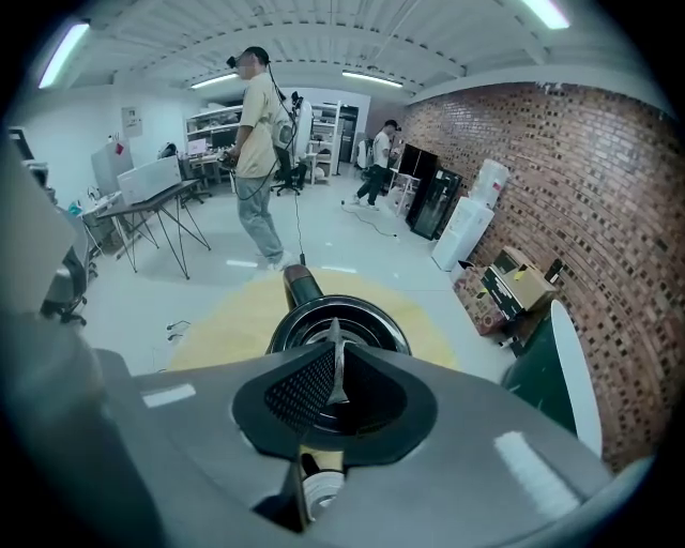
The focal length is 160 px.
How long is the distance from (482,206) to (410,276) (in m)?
1.03

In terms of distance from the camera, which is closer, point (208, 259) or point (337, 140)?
point (208, 259)

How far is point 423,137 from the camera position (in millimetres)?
2523

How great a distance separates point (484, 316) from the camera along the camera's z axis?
1.14 meters

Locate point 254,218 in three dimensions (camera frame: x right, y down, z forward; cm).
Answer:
(-66.9, -39.4, 111.1)

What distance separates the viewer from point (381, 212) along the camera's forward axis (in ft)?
9.17

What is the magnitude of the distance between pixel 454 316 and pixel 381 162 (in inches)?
90.86

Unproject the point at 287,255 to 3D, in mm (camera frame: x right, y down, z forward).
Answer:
(-517, -145, 1475)

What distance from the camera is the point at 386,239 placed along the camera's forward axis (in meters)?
2.11

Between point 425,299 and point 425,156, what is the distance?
2358 millimetres

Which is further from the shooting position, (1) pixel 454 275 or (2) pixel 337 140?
(2) pixel 337 140

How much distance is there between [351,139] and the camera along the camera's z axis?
4150 mm

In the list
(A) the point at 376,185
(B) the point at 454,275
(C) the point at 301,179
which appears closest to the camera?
(B) the point at 454,275

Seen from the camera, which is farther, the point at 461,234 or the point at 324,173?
the point at 324,173

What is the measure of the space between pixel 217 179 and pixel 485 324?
18.676ft

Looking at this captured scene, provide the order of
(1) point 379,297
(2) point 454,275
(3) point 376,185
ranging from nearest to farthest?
1. (1) point 379,297
2. (2) point 454,275
3. (3) point 376,185

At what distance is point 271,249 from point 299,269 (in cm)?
132.3

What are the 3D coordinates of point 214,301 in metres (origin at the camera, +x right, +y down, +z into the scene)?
(-1.070, 0.257, 1.141)

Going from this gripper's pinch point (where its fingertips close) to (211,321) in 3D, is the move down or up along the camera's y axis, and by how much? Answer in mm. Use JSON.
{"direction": "down", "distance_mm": 55}

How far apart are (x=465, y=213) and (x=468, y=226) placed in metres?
0.15

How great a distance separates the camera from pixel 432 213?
2138mm

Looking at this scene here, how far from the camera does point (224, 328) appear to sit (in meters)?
0.28

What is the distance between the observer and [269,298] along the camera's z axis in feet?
1.15

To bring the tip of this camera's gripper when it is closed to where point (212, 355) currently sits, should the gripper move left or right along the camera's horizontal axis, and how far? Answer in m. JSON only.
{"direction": "left", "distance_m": 0.236}

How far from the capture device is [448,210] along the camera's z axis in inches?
80.58

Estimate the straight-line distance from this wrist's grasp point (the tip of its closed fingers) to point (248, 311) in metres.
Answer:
0.29

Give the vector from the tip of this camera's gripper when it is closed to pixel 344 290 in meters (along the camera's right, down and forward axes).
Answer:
(0.012, -0.002, 0.301)
